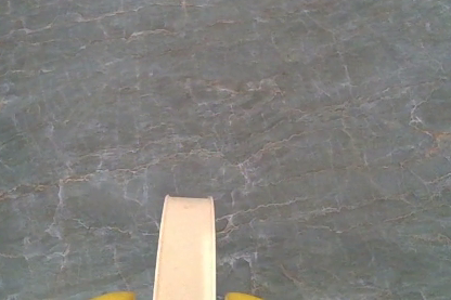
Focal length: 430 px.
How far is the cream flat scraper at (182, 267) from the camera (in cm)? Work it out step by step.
Physical size ≈ 2.4 cm
Edges: (156, 265), (214, 270)
Size in pixels = sqrt((214 - 156)^2 + (270 - 265)^2) = 58 px
Depth = focal length * physical size / size in pixels = 430 * 2.4 / 58 = 17.8 cm
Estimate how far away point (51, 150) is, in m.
0.362
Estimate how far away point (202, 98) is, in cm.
37.1
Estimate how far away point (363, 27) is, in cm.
39.0
